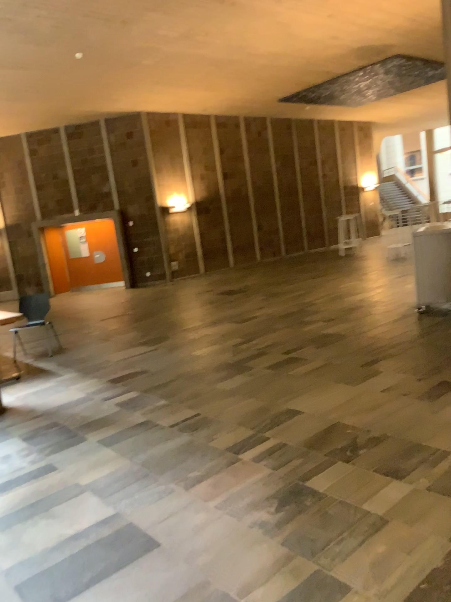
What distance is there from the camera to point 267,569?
81.2 inches

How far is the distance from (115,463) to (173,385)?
1444 millimetres

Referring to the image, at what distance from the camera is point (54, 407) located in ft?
14.4

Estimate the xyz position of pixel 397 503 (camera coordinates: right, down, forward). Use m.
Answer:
(0.82, 0.98, 2.39)

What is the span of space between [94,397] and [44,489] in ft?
5.01

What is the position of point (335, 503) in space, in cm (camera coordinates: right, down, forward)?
(54, 101, 246)

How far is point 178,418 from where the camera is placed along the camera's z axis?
3826mm

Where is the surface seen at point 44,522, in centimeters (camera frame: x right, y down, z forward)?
(-97, 119, 265)

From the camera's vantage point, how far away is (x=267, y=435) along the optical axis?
10.9 ft

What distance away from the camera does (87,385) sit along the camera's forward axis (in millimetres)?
4875

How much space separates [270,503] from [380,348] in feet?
9.01

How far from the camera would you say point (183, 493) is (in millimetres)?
2736

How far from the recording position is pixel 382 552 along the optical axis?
208 cm

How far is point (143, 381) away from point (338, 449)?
238 centimetres

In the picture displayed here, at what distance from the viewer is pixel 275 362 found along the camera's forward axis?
4.88 metres

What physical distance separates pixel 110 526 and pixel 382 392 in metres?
2.24

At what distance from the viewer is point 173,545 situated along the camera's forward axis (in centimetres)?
230
